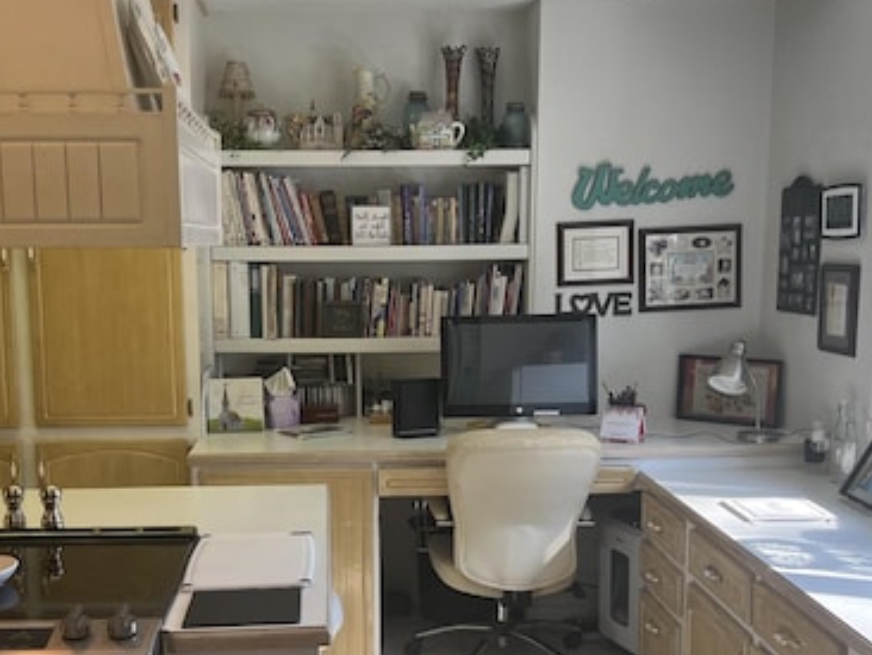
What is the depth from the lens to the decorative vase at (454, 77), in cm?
406.6
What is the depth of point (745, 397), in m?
3.77
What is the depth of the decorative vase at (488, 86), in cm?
413.7
